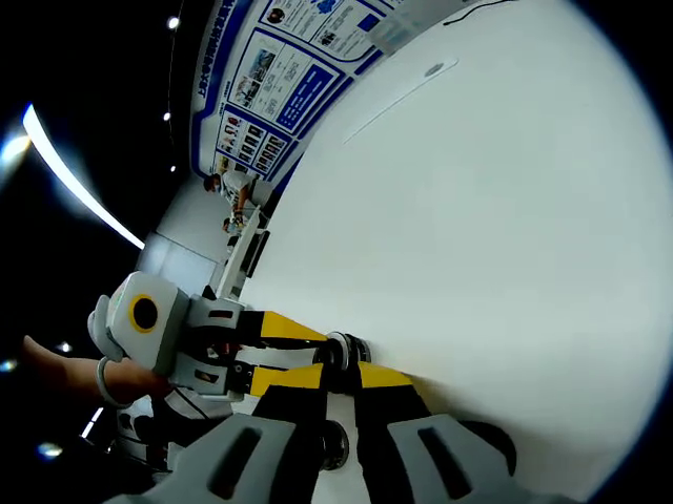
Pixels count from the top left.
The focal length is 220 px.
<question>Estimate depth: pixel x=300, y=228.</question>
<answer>~39.1 centimetres</answer>
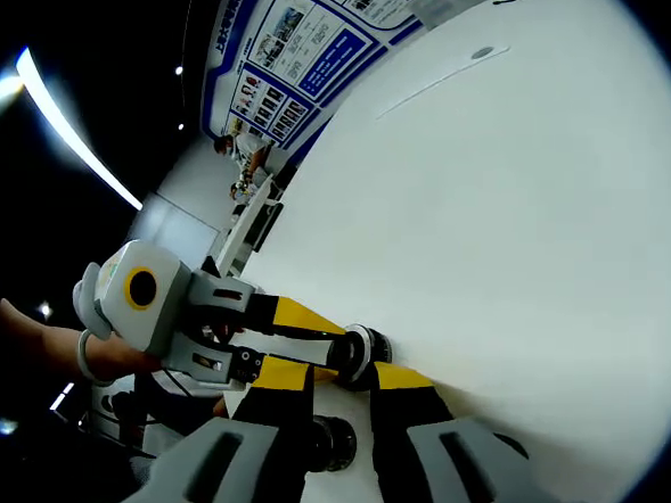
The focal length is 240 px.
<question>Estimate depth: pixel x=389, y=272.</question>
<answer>~17.5 centimetres</answer>
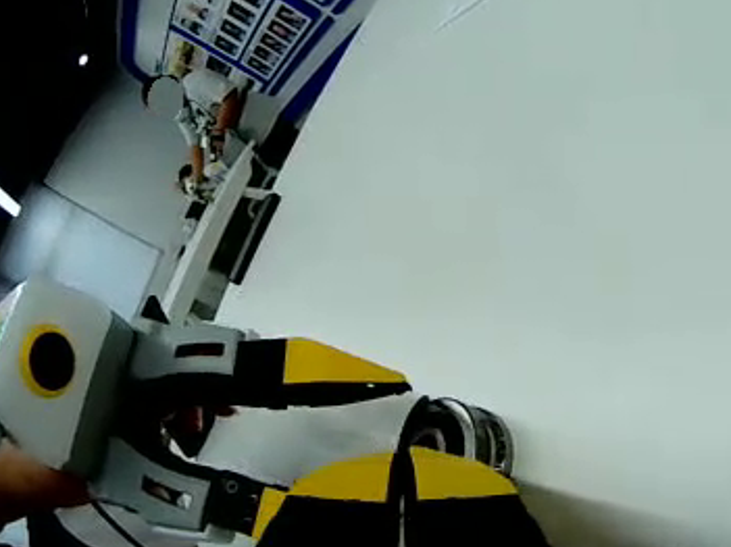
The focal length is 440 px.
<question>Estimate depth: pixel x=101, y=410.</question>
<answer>~15.2 centimetres</answer>
